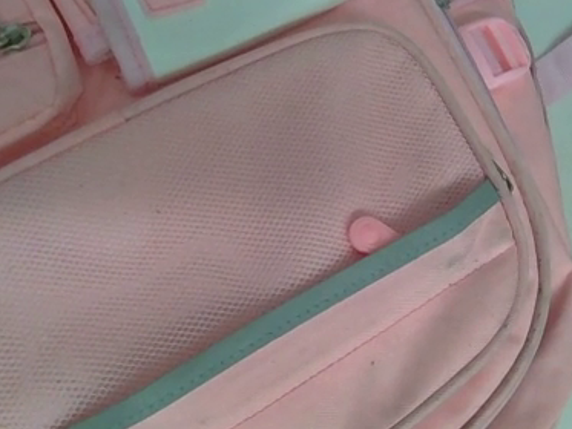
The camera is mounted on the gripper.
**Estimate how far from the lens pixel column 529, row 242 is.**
around 24.9 cm

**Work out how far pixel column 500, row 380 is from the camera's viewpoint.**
around 23.6 cm

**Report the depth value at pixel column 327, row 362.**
around 21.5 cm

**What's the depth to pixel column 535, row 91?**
around 27.4 cm

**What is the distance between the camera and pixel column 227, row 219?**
around 22.0 cm

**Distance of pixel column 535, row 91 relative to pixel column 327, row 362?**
around 16.0 cm

